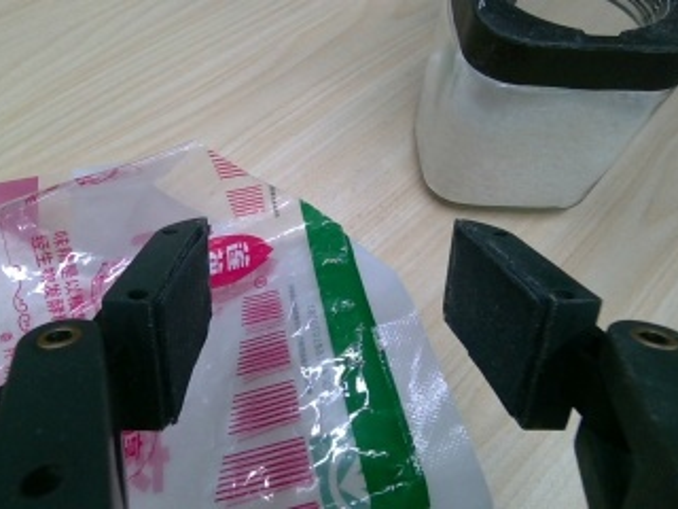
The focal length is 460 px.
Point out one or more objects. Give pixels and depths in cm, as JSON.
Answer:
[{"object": "bag", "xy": [297, 350], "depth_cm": 11.3}]

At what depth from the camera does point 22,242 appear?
128mm

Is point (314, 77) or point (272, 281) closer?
point (272, 281)

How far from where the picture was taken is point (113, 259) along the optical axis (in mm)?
129

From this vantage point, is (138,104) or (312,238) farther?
(138,104)

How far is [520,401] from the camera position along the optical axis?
0.084 m

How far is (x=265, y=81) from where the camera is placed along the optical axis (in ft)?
0.815

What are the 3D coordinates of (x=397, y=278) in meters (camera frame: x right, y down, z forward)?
(0.016, 0.007, 0.127)

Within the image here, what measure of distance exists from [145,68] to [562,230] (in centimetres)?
22.9

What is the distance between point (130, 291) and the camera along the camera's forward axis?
0.233 ft

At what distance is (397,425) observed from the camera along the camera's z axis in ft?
0.331

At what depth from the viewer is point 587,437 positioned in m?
0.072

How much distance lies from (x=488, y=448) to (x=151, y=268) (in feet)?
0.424

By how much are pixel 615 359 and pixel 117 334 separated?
2.92 inches

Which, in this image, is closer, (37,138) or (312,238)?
(312,238)

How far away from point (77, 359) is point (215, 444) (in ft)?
0.177

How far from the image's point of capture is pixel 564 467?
0.156 m

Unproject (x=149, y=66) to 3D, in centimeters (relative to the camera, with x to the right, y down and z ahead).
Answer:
(-10.7, -10.6, 25.0)
